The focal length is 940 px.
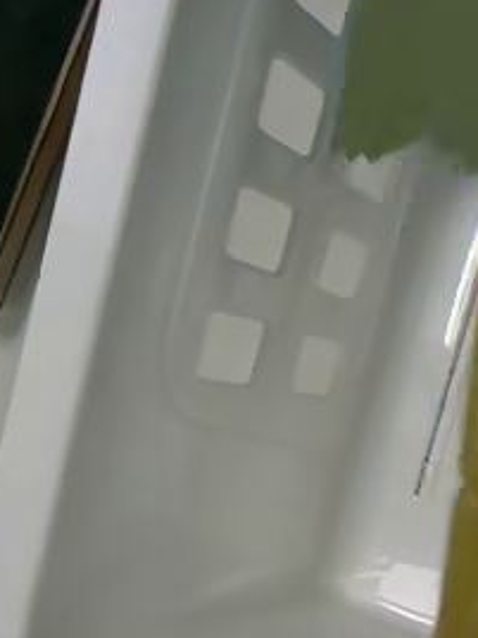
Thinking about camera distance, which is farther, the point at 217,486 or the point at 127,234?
the point at 217,486

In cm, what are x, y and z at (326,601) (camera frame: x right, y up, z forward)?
(2.3, -7.4, 23.8)

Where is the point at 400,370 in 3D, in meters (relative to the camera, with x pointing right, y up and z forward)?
(0.043, -0.014, 0.244)

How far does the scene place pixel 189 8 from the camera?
16.7 cm

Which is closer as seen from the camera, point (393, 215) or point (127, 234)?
point (127, 234)

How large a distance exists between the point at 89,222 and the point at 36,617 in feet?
0.24

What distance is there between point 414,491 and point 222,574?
0.190 feet

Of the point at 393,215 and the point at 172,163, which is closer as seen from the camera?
the point at 172,163

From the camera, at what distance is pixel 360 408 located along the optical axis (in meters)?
0.24

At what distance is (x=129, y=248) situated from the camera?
16.9 centimetres

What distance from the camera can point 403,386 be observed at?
0.799ft

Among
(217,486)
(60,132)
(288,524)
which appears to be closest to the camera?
(217,486)

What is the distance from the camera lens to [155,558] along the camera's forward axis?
0.19 meters

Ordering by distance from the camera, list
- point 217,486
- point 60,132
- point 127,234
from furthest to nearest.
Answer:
point 60,132 > point 217,486 > point 127,234

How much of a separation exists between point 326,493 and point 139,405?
81mm

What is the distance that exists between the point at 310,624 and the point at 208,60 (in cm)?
13.2

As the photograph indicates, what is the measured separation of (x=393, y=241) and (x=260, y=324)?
0.06 metres

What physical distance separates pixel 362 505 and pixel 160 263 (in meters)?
0.10

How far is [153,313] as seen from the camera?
177 mm

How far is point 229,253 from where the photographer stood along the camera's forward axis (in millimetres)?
191

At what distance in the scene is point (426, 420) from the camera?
0.786 feet

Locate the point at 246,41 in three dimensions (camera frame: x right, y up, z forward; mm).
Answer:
(2, 50, 180)

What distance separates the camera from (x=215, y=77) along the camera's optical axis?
0.18m
